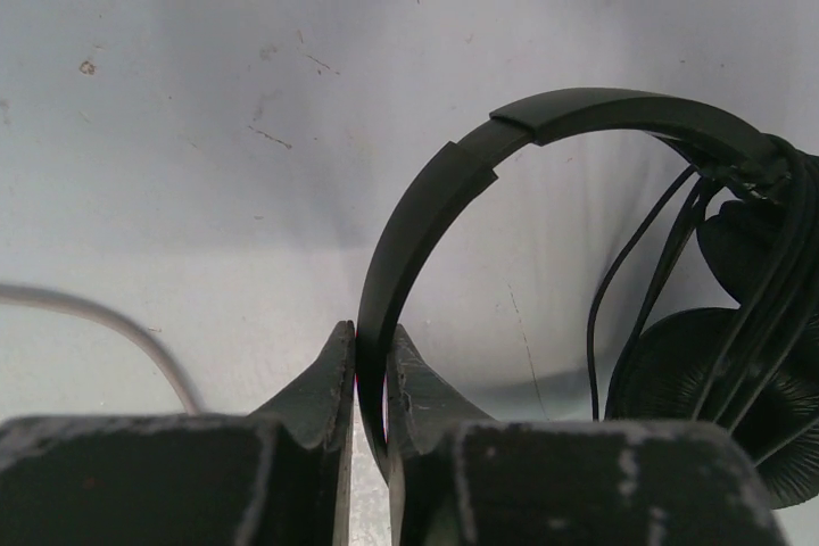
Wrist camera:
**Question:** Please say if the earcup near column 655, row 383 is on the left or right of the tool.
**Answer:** Looks like right.

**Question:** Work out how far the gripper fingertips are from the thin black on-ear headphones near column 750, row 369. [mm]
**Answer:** Looks like 113 mm.

